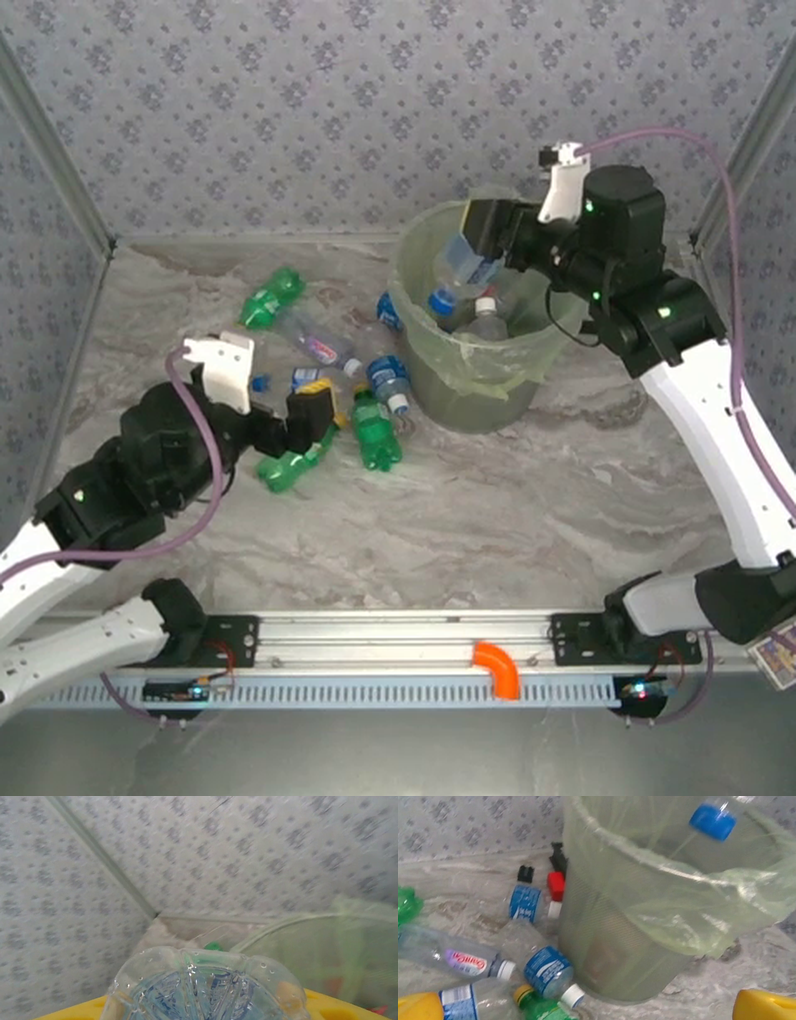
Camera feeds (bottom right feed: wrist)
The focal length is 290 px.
<question>Please say if the blue-label bottle @ column 549, row 972 is on the left or right of the tool.</question>
<answer>Left</answer>
<question>Please say if the bin @ column 638, row 943 is on the left or right of the tool.</question>
<answer>Right</answer>
<question>Please say if the thin liner @ column 742, row 906 is on the left or right of the tool.</question>
<answer>Right</answer>
<question>How far is the bin @ column 638, row 943 beyond where the jaws currently end, along the gripper axis in cm?</question>
<answer>About 21.8 centimetres</answer>
